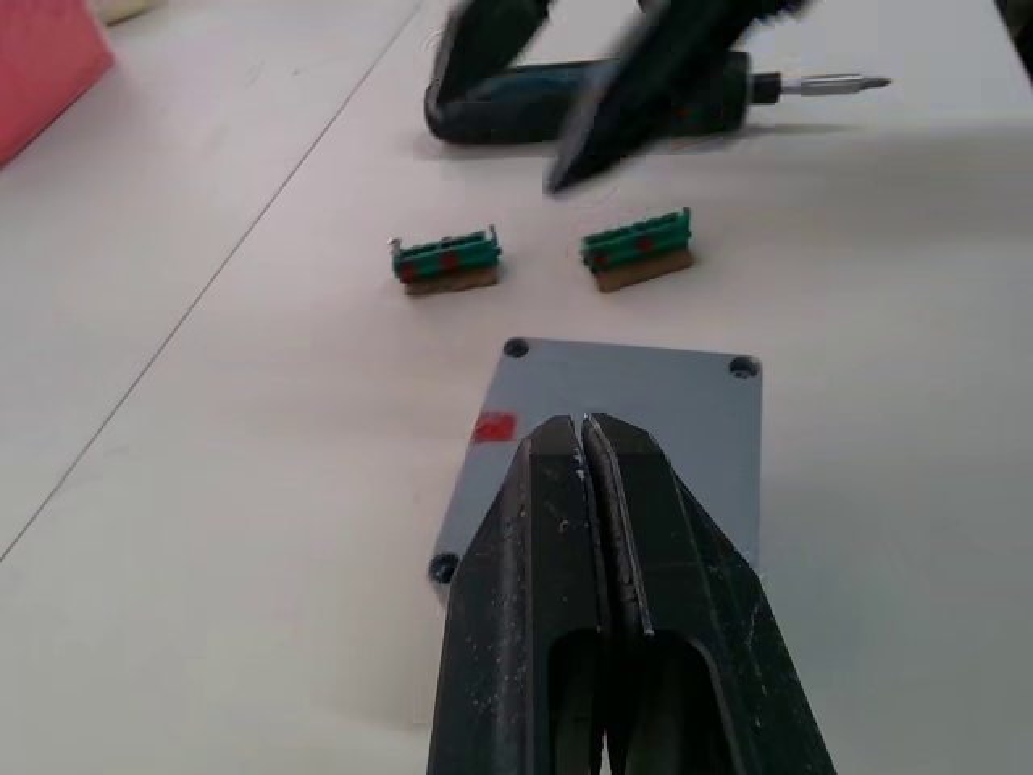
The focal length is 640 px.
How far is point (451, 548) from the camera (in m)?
0.142
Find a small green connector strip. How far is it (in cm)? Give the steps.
Pixel: (651, 238)
Edges: (583, 257), (689, 226)
Size in pixels = √((689 − 583)² + (257 − 226)²) = 110 px
Actual size ≈ 4.7 cm
Depth = focal length × actual size ÷ size in pixels = 640 × 4.7 ÷ 110 = 27.3 cm
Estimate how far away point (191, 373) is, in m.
0.278
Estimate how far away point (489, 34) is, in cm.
21.3
